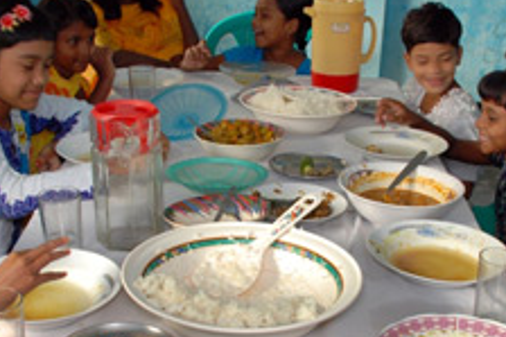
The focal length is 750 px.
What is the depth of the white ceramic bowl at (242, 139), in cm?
225.8
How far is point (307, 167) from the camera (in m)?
2.254
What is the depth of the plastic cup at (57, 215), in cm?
168.8
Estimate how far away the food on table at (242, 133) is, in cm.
236.1
